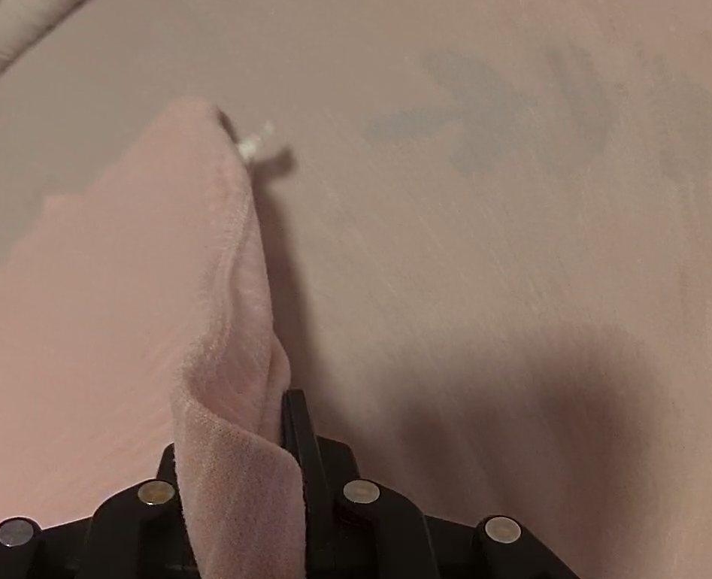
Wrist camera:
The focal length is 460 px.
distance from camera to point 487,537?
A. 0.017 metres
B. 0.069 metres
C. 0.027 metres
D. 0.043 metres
B.
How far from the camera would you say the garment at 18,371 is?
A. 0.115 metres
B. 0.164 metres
B.
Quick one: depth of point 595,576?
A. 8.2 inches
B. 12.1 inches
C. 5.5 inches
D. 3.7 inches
D.
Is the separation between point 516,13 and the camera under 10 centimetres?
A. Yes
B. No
B.
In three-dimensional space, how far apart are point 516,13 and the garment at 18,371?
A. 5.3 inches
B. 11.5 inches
B.
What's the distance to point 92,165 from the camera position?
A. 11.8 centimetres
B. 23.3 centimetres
B.
